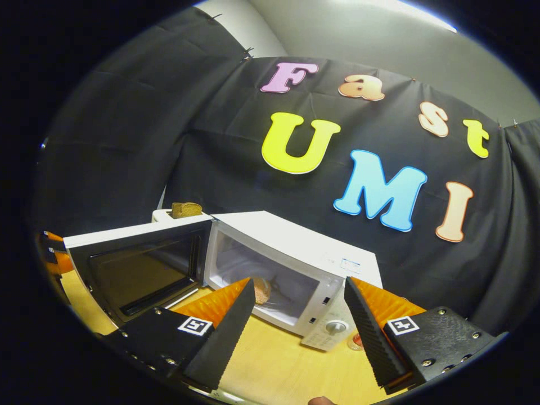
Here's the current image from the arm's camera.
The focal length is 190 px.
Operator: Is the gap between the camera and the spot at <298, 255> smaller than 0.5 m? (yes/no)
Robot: Yes.
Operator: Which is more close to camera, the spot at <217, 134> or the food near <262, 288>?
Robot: food near <262, 288>
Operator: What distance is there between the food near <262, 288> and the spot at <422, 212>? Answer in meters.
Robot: 0.692
